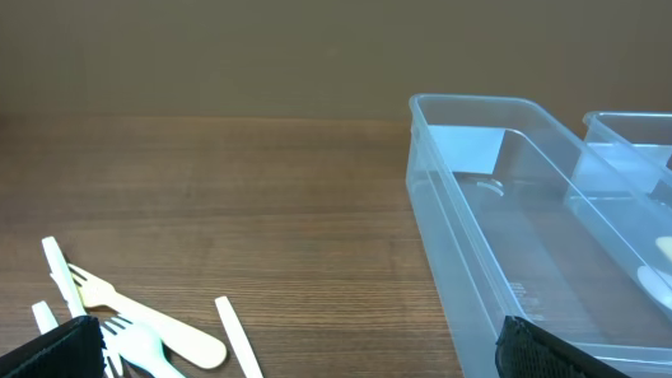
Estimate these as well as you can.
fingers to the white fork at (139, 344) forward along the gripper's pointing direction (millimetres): 125
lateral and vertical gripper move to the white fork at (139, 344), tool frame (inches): 4 left; 5 down
